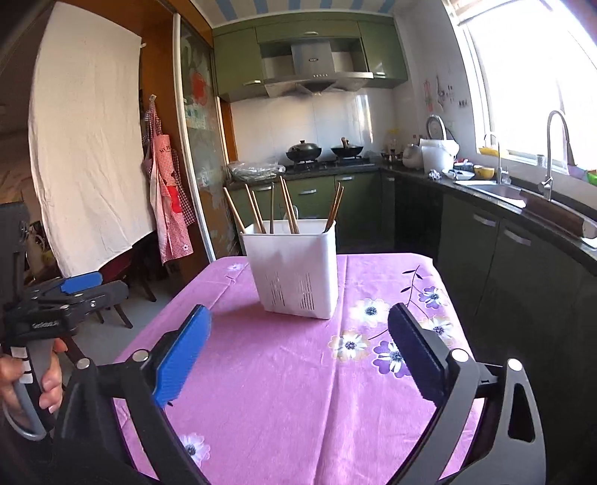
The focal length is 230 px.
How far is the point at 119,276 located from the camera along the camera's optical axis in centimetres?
145.7

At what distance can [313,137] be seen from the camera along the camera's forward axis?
2.125m

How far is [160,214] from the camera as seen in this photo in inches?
46.95

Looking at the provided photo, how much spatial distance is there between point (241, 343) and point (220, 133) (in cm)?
195.2

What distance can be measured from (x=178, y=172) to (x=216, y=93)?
3.250ft

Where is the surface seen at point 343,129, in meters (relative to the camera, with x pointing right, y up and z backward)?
(0.480, 1.190, -2.104)

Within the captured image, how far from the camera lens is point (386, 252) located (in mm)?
1936

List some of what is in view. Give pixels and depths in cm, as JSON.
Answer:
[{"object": "pink flowered tablecloth", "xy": [299, 373], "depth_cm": 28.2}, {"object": "white slotted utensil holder", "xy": [295, 269], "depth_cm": 34.7}]

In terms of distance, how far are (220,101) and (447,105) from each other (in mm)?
1966

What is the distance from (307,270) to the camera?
1.114 feet

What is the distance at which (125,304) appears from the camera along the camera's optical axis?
1730 millimetres

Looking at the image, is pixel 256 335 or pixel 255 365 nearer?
pixel 255 365

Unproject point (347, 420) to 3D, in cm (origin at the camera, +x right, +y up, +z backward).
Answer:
(5.9, -20.0, -20.4)

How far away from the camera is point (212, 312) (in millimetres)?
435

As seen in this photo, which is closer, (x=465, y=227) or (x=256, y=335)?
(x=256, y=335)

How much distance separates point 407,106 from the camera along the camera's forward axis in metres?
1.736

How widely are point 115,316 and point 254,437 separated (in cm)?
214.1

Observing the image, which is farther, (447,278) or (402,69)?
(402,69)
